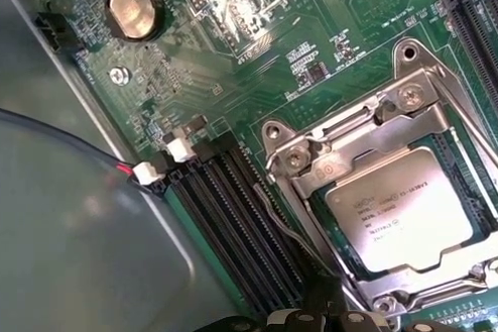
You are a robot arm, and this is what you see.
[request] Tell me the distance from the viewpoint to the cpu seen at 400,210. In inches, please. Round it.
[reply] About 6 inches from the camera.
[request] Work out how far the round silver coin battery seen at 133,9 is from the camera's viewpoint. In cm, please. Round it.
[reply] Estimated at 15 centimetres.
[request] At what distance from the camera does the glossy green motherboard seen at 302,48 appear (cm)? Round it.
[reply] Maybe 14 centimetres.
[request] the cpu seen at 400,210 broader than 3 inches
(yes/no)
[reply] no
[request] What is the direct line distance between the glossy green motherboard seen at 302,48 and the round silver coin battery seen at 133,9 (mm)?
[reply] About 67 millimetres.
